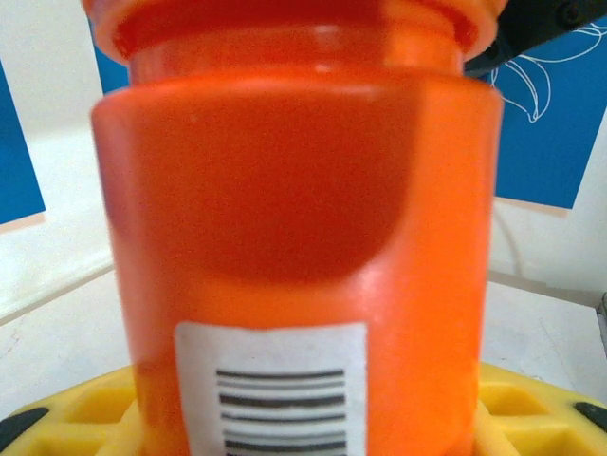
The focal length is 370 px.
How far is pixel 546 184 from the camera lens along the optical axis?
1.879 ft

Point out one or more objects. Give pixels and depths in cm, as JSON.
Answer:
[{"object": "barcode label", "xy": [275, 389], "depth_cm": 4.9}]

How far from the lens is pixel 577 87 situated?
0.513 metres

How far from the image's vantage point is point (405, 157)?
46 mm

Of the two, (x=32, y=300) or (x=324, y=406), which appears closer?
(x=324, y=406)

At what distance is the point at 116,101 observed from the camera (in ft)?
0.158

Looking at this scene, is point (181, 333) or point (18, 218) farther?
point (18, 218)

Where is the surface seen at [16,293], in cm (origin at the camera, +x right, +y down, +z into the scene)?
(-40.7, 9.3, 52.2)

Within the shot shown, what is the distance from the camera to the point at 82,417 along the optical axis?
0.066 m

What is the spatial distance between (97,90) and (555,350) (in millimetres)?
739

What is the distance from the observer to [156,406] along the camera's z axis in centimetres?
5.6

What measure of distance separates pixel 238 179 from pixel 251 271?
0.038 feet

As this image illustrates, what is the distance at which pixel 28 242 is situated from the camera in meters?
0.524

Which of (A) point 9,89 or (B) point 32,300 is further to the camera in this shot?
(B) point 32,300

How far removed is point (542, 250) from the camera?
0.608m

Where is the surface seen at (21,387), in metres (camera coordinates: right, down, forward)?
(-0.311, 0.175, 0.406)

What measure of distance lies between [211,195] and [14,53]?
23.21 inches

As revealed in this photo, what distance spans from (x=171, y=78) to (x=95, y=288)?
62.3cm
